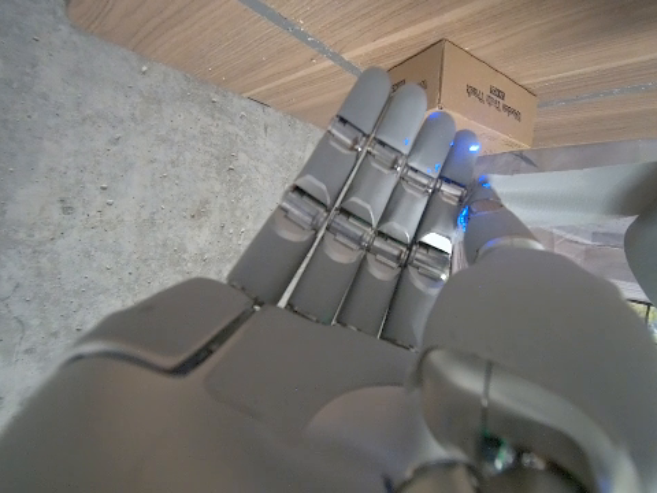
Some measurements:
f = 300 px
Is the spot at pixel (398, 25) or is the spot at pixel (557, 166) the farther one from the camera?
the spot at pixel (557, 166)
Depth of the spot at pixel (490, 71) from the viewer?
34.9 cm
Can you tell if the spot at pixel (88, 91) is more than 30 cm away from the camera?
yes
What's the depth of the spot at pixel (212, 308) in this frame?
7.6 cm
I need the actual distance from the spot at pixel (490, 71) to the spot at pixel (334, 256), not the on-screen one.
36.6 cm
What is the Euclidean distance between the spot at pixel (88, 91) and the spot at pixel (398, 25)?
36.9 cm
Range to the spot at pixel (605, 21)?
25.4 cm
